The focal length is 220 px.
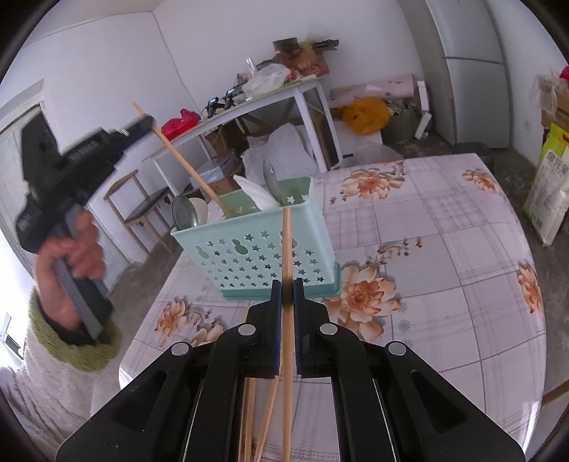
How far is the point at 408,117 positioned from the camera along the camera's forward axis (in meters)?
1.436

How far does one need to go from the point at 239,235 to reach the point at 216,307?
6.56 inches

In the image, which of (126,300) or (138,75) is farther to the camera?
(138,75)

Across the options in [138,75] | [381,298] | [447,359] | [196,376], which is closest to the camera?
[196,376]

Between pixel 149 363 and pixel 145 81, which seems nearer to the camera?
pixel 149 363

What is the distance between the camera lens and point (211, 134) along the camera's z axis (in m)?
1.805

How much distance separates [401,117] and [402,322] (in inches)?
70.15

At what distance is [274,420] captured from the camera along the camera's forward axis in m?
0.167

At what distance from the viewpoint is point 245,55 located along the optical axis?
5.379 ft

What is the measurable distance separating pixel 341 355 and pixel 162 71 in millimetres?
2944

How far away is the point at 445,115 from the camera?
1.225 metres

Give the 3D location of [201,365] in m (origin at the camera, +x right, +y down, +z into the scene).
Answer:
(-0.032, 0.047, 0.064)

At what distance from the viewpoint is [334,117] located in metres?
1.611

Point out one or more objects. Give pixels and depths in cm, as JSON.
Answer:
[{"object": "basket", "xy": [256, 249], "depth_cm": 23.9}, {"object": "chair", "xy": [142, 210], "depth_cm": 138.9}, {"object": "floral tablecloth", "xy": [445, 284], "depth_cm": 21.8}, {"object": "white scoop", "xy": [256, 194], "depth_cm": 20.6}, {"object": "cluttered white table", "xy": [285, 92], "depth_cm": 79.8}]

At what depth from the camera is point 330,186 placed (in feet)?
1.575

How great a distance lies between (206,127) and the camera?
3.290 ft

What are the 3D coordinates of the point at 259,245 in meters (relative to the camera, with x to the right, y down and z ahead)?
(-0.034, 0.013, 0.234)

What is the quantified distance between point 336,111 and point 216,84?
1426mm
